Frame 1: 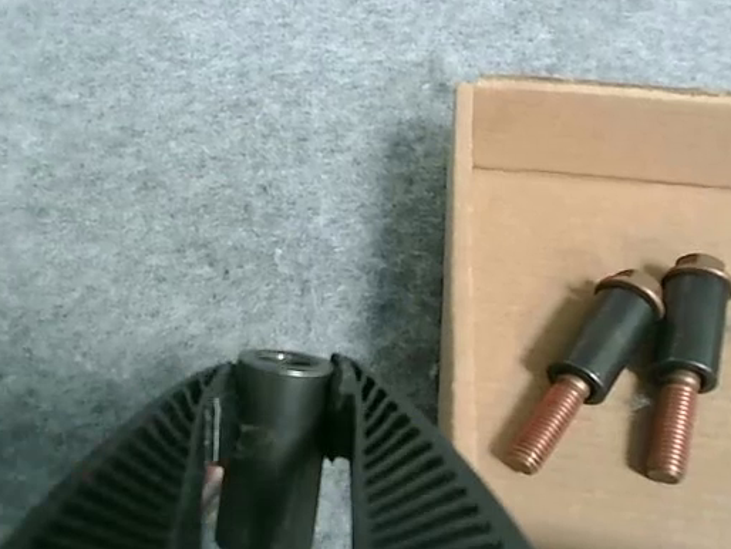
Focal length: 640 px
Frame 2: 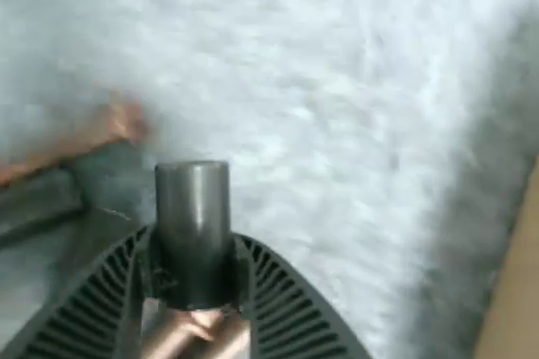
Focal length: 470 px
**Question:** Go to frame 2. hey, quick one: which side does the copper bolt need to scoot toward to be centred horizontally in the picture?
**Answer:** right

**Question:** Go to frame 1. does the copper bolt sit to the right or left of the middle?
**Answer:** right

